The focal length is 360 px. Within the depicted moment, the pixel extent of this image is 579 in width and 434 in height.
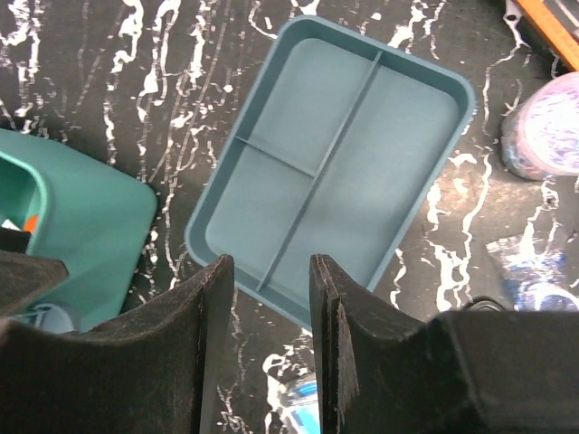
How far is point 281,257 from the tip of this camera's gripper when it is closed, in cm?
15.6

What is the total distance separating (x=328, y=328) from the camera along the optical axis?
3.62 inches

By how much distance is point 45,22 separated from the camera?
1.189 ft

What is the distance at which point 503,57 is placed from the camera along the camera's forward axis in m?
0.26

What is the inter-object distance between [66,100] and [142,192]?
0.485 feet

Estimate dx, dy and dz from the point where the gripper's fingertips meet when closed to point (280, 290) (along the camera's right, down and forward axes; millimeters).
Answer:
(-1, 44, 157)

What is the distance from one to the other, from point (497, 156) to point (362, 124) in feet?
0.34

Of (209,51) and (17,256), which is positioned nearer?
(17,256)

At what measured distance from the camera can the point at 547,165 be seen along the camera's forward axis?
213mm

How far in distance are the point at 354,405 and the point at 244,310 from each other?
25.9cm

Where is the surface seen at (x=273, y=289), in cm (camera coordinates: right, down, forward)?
(-1.4, 5.9, 30.6)

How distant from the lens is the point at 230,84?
0.31 metres

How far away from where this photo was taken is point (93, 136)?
352 millimetres

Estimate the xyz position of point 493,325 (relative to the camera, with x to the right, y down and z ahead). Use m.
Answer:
(0.020, 0.010, 0.034)

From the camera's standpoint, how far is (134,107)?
0.34m

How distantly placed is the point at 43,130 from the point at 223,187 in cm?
21.7

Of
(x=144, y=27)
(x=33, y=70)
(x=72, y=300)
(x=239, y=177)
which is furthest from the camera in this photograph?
(x=33, y=70)

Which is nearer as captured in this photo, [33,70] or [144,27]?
[144,27]

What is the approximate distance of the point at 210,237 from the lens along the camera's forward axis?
32.0 centimetres

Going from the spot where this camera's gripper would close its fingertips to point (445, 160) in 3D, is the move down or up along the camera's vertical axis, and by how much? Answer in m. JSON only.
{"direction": "up", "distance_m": 0.058}

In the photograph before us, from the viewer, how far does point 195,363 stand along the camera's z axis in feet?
0.27

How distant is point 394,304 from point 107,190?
9.52 inches

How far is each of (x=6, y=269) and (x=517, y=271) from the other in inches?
12.67

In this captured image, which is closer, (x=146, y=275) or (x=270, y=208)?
(x=270, y=208)

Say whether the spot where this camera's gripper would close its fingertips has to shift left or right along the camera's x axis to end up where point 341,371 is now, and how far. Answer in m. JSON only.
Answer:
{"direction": "right", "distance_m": 0.019}

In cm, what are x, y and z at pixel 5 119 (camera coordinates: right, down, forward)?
(-30.6, -10.8, 37.9)

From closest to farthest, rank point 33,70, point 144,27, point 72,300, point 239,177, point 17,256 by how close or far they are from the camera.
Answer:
point 17,256 < point 72,300 < point 239,177 < point 144,27 < point 33,70
